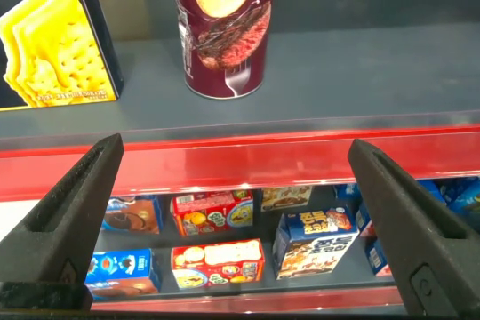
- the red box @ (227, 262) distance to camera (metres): 0.45
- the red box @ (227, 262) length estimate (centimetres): 15
